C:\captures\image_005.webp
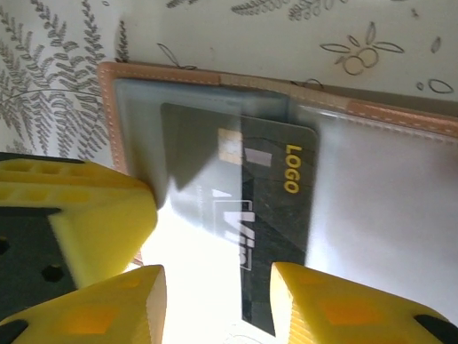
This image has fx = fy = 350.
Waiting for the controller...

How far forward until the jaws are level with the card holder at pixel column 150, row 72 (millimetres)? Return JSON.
{"value_mm": 62}
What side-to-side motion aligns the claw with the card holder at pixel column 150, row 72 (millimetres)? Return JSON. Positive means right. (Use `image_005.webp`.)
{"right_mm": -25}
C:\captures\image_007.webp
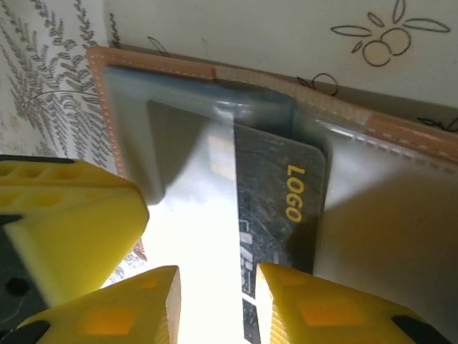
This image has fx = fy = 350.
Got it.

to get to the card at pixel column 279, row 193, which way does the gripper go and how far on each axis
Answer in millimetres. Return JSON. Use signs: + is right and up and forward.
{"right_mm": 16, "up_mm": 23, "forward_mm": 7}
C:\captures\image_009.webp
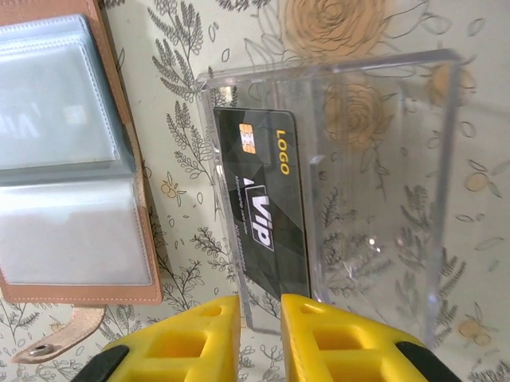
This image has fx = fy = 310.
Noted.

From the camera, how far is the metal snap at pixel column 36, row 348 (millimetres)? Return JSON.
{"value_mm": 155}
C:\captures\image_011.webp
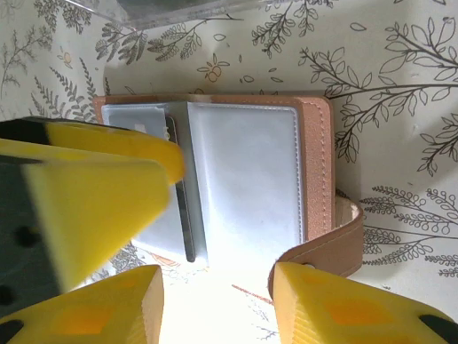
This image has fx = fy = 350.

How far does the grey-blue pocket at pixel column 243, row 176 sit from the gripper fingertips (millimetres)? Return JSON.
{"value_mm": 67}
